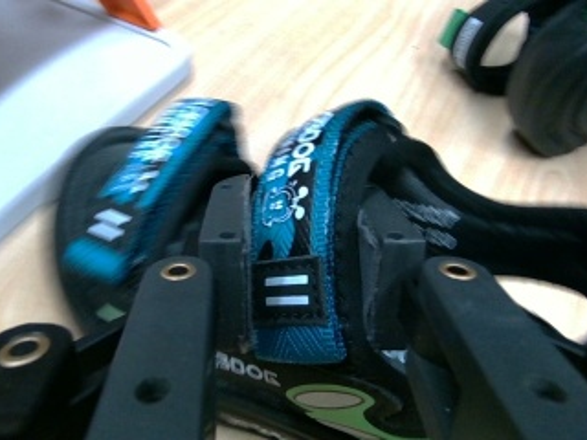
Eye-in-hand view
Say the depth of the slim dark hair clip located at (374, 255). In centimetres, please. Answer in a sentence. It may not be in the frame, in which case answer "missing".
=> missing
Can you tell how far the black sandal located at (520, 248) is from the camera, in centimetres? Answer in a sentence. It may not be in the frame, in which case answer "missing".
=> I'd say 10.4 cm.
